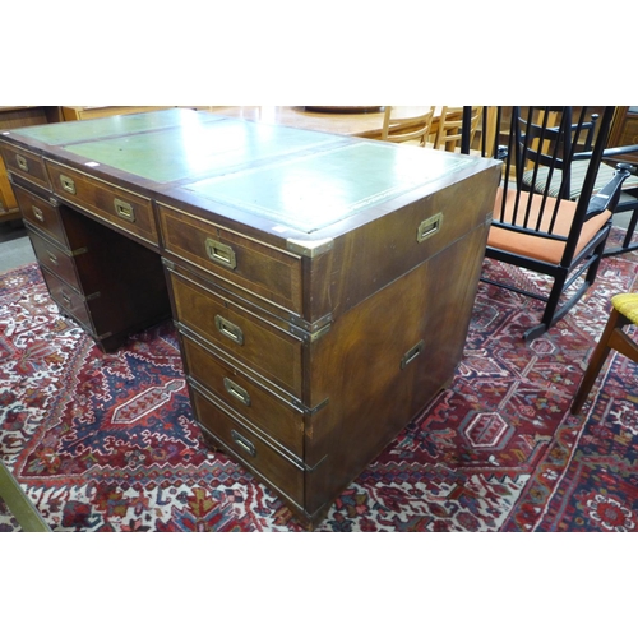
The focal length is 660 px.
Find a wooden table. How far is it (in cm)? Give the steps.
Location: (318, 119)
Edges: (211, 111), (433, 129)
Span in pixels = √((433 - 211)² + (129 - 111)²) = 223 px
True span ≈ 133.0 cm
Distance from the camera = focal length · true span / span in pixels = 660 · 133.0 / 223 = 393.6 cm
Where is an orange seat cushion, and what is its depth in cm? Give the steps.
Location: (540, 243)
Edges: (491, 226), (599, 230)
Span in pixels = √((599 - 491)² + (230 - 226)²) = 108 px
True span ≈ 43.3 cm
Distance from the camera = focal length · true span / span in pixels = 660 · 43.3 / 108 = 264.6 cm
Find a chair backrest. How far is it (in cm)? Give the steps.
Location: (553, 156)
Edges: (554, 107), (563, 260)
Span in pixels = √((563 - 554)² + (260 - 107)²) = 153 px
True span ≈ 61.7 cm
Distance from the camera = focal length · true span / span in pixels = 660 · 61.7 / 153 = 266.2 cm
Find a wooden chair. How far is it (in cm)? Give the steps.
Location: (550, 216)
Edges: (550, 326), (560, 111)
Span in pixels = √((560 - 550)² + (326 - 111)²) = 215 px
True span ≈ 86.8 cm
Distance from the camera = focal length · true span / span in pixels = 660 · 86.8 / 215 = 266.5 cm
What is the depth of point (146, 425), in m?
2.359
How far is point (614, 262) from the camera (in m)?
3.433
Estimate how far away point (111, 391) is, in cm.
250.8
